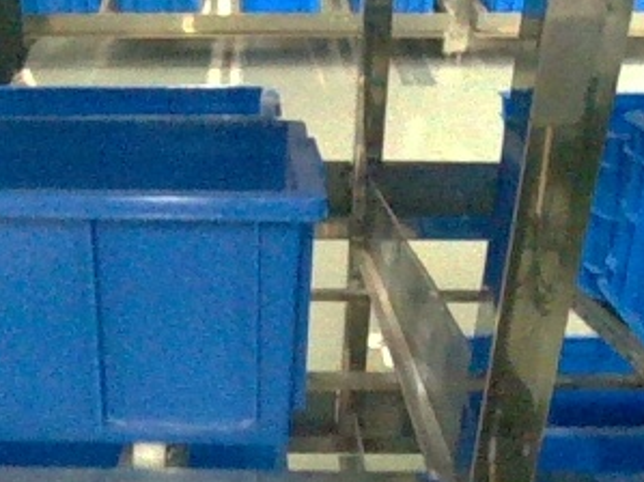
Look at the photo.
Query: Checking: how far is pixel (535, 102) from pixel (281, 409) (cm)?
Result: 25.8
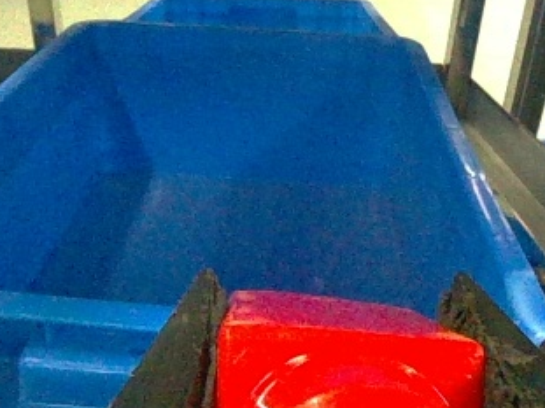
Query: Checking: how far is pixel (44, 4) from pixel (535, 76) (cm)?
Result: 75.0
